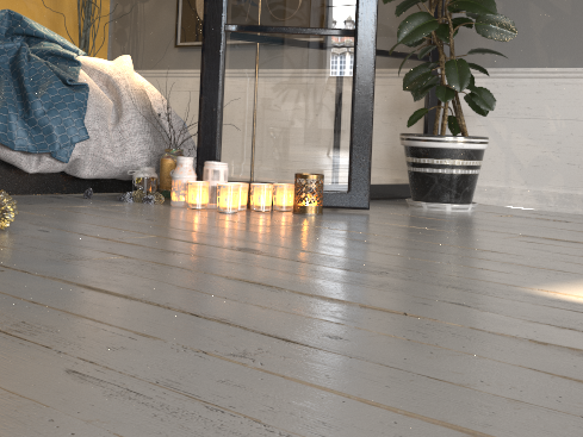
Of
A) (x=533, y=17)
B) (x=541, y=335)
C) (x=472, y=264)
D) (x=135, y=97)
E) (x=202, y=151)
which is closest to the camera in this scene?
(x=541, y=335)

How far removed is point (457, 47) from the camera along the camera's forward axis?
15.5 feet

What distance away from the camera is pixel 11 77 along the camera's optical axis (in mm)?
3915

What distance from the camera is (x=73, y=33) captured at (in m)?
6.49

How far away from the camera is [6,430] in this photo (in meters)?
1.09

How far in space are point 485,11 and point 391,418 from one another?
109 inches

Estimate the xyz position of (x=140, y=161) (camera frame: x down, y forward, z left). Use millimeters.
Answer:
(-222, 4077, 584)

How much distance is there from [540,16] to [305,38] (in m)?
1.18

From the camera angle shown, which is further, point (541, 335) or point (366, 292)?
point (366, 292)

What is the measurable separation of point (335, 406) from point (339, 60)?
272 cm

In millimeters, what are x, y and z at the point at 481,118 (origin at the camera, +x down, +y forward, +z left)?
(-444, 4662, -842)

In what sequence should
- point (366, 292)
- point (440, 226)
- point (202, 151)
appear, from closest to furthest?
point (366, 292), point (440, 226), point (202, 151)

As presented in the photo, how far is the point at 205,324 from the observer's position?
1.69m

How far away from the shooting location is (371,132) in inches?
152

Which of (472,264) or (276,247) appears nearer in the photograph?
(472,264)

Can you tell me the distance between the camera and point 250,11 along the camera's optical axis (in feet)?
12.6

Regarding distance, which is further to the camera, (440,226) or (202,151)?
(202,151)

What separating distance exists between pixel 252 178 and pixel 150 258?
1520 millimetres

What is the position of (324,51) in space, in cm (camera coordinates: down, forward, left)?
(-61, 385, -12)

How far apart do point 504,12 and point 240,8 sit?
52.5 inches

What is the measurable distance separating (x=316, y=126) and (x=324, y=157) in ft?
0.39

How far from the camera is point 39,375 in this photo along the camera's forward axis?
133cm

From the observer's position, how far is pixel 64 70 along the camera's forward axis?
13.5ft
